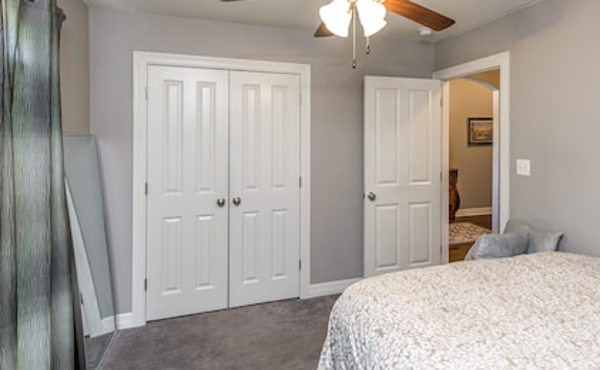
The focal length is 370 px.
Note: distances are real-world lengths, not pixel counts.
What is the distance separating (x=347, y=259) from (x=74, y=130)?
7.93ft

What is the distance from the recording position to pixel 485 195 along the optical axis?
673 cm

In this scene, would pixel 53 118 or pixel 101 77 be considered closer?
pixel 53 118

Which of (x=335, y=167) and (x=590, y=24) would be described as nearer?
(x=590, y=24)

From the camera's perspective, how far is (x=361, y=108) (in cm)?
343

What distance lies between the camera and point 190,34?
305 cm

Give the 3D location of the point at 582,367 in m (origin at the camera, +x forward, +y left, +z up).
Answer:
(1.03, -0.83, -0.53)

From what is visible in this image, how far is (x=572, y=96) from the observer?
215 cm

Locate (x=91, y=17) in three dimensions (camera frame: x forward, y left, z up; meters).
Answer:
(2.91, 1.55, 1.28)

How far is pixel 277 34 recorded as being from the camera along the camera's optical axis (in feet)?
10.5

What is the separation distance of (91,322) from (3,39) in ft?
6.25

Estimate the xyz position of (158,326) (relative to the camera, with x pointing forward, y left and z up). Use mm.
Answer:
(3121, 1059, -1078)

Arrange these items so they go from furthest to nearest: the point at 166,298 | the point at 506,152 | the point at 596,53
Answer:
the point at 166,298
the point at 506,152
the point at 596,53

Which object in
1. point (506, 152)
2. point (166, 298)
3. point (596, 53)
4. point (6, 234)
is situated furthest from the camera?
point (166, 298)

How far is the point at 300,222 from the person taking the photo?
3411 mm

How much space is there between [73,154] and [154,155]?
0.57 metres

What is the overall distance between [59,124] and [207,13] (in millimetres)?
1431

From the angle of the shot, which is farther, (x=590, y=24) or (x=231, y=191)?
(x=231, y=191)

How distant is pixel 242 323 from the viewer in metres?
3.06

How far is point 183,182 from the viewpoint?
3163 millimetres

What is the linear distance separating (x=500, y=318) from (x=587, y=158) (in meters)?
1.43

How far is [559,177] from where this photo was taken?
7.53 ft

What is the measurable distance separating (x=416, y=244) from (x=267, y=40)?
2346 millimetres
